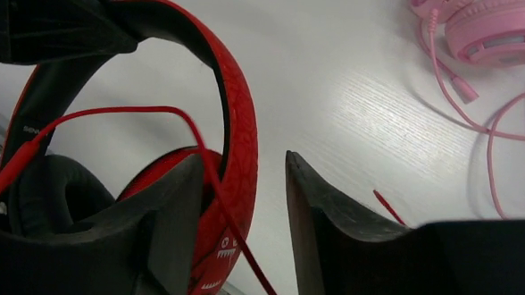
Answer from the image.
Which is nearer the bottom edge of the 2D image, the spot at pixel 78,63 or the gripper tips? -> The gripper tips
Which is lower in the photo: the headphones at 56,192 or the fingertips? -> The headphones at 56,192
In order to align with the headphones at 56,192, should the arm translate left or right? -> Left
